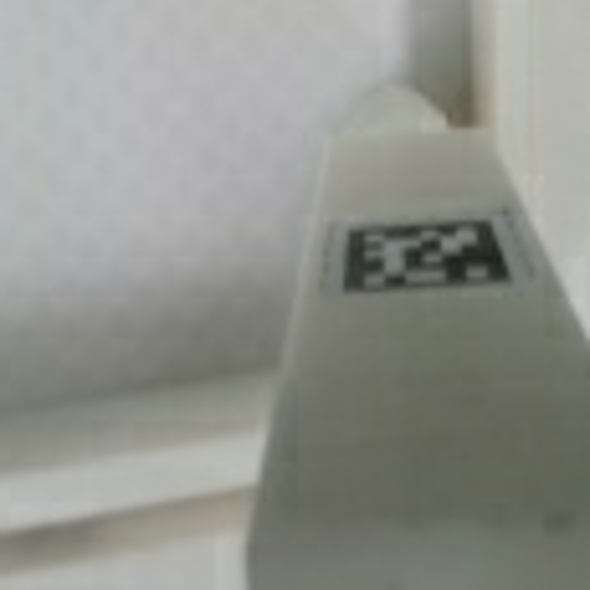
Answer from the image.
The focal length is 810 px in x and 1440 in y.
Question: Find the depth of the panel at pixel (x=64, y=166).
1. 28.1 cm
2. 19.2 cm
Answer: 2.

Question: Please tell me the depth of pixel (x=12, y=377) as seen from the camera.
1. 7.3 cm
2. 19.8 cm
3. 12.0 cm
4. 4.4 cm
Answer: 2.

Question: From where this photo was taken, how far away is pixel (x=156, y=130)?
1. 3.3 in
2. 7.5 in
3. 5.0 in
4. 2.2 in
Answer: 2.

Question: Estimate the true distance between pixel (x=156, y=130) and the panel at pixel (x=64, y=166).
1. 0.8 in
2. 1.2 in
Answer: 1.

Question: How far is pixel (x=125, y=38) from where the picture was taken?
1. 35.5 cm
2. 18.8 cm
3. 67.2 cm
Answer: 2.

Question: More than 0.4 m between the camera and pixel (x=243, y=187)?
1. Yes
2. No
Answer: 2.

